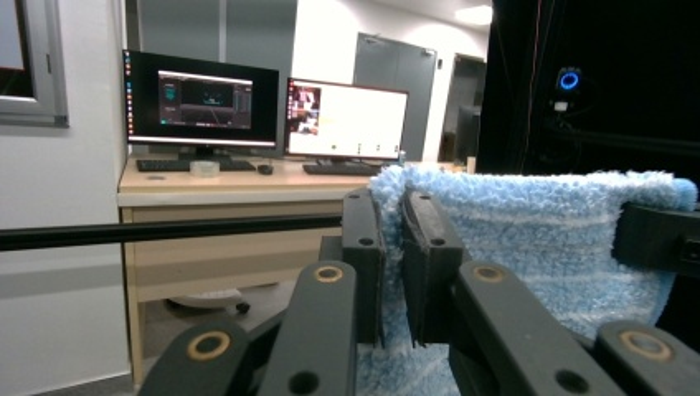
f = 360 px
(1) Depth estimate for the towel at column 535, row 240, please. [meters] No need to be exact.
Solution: 0.14 m
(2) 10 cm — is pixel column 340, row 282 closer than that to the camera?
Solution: yes
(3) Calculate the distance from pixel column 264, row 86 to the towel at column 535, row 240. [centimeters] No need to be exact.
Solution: 160 cm
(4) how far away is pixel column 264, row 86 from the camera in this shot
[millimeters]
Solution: 1584 mm
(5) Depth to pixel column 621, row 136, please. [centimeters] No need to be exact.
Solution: 118 cm
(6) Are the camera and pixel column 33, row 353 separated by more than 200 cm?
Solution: no
